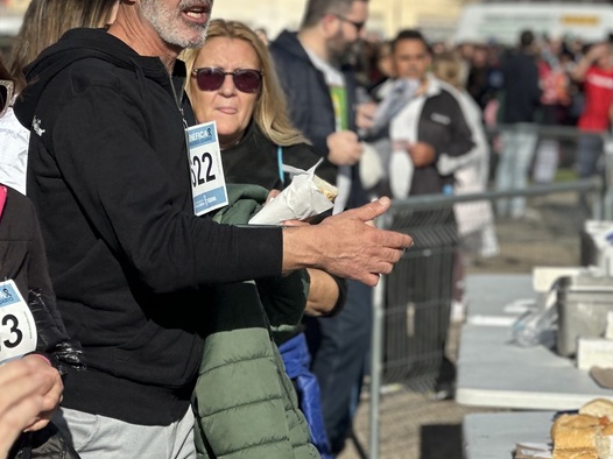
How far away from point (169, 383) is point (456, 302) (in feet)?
17.5

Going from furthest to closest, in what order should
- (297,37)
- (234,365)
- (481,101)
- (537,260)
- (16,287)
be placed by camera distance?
(481,101) > (537,260) > (297,37) > (234,365) > (16,287)

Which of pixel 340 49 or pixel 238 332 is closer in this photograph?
pixel 238 332

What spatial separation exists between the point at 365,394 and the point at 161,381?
554 centimetres

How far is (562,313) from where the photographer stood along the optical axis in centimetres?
538

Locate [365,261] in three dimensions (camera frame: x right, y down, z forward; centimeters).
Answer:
(12, 6, 319)

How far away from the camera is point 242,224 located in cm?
380

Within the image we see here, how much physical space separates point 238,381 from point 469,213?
6326 millimetres

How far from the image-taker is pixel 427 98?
10.7m

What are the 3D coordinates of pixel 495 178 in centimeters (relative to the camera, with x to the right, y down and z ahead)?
(228, -61, 1885)

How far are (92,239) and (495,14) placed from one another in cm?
4198

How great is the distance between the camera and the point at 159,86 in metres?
3.47

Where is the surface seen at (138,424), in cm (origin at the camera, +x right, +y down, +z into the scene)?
(-36, 42, 343)

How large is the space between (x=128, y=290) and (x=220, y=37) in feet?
4.73

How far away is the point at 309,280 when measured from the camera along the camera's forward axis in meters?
4.17

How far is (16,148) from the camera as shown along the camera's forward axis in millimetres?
3487

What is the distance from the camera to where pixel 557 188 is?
31.2 ft

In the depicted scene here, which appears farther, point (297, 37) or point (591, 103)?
point (591, 103)

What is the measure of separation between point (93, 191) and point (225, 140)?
1529mm

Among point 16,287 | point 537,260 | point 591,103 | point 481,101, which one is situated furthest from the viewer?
point 481,101

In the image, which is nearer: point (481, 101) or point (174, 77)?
point (174, 77)

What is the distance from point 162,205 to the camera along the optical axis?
10.4ft

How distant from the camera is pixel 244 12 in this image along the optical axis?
192 ft
